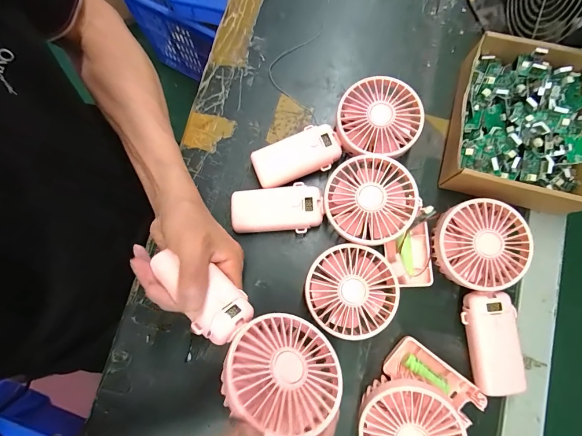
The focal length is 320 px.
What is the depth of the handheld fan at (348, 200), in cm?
33.0
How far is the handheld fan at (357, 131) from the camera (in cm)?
34.7
